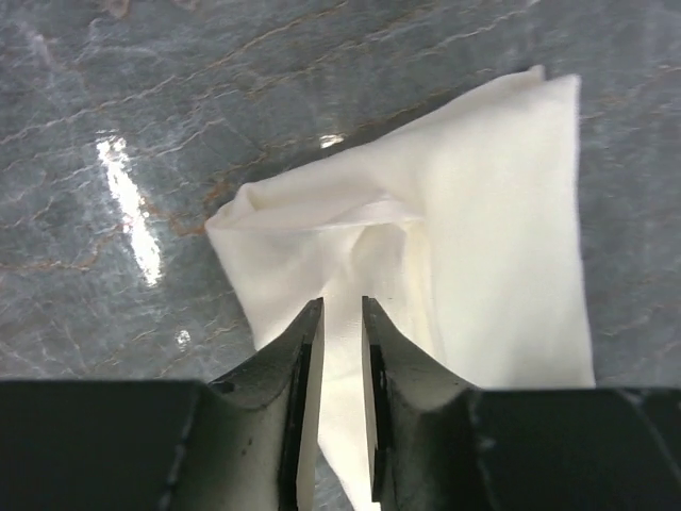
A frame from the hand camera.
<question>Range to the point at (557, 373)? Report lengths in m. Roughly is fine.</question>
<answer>0.26m</answer>
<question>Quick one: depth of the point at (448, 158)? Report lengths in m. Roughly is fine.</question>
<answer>0.19m</answer>
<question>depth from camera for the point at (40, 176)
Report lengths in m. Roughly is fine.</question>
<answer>0.15m</answer>
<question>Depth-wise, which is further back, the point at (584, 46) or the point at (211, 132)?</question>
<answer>the point at (584, 46)</answer>
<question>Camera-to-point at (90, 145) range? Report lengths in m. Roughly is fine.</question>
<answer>0.16m</answer>
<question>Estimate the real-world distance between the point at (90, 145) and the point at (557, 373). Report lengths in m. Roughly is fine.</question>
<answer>0.28m</answer>
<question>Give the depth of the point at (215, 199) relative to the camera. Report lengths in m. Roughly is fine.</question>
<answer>0.17m</answer>
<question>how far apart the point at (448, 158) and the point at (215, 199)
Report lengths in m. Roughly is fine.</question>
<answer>0.10m</answer>
